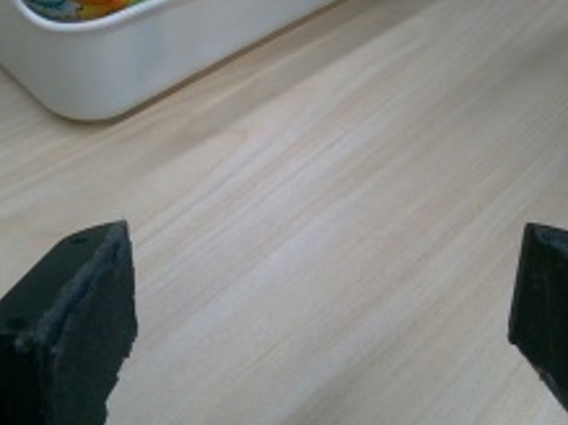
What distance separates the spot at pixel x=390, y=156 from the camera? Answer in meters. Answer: 0.230
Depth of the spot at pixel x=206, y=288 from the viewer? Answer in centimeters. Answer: 18.4
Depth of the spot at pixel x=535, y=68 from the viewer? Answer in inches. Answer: 11.0
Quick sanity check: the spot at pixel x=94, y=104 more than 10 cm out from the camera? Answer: Yes
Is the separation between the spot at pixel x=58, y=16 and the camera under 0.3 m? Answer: Yes
